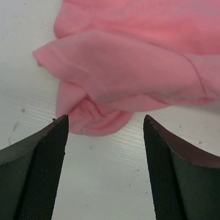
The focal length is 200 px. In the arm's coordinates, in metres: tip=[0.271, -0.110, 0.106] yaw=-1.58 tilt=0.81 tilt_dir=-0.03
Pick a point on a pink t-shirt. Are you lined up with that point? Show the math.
Pink t-shirt: at (153, 64)
Going straight down, the gripper lands at: (105, 116)
Gap right in the image ≈ 0.045 m
Gap up in the image ≈ 0.053 m
Image right, in the arm's axes = (cos(yaw), sin(yaw)) = (cos(-1.58), sin(-1.58)) = (-0.009, -1.000)
Image up, in the arm's axes = (-sin(yaw), cos(yaw)) = (1.000, -0.009)
Move = gap right × image right + gap up × image up = 0.045 × (-0.009, -1.000) + 0.053 × (1.000, -0.009) = (0.053, -0.045) m
Goal = tip + move = (0.271, -0.110) + (0.053, -0.045) = (0.324, -0.155) m
Length of the move = √(0.053² + (-0.045)²) = 0.070 m
Lined up (within 0.02 m)? 0.070 ≥ 0.02, so no
